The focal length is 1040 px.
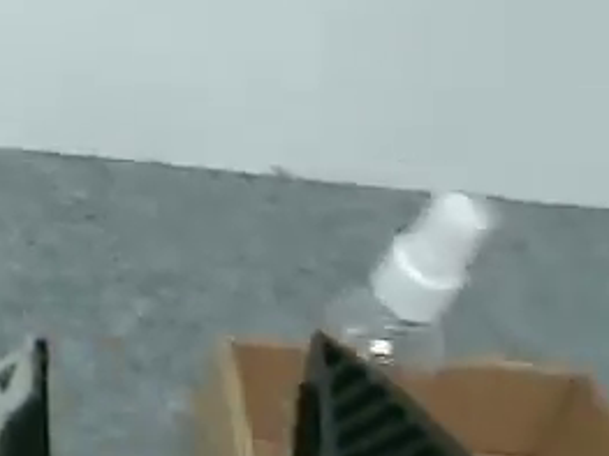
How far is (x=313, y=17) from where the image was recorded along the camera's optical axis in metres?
0.54

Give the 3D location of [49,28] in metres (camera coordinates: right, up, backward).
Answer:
(-0.125, 0.099, -0.504)

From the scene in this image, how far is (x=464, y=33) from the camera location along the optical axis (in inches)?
22.24

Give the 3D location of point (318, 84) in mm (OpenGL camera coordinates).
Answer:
(7, 77, -566)

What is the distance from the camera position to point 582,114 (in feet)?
2.02

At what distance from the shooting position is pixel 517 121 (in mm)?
608

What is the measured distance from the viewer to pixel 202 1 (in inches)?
20.26

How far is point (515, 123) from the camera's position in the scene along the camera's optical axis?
0.61 m

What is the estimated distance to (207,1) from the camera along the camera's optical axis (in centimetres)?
51.5

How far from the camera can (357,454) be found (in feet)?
0.35

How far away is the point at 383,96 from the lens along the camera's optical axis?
580 mm

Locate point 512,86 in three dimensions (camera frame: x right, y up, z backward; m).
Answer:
(0.113, 0.078, -0.592)
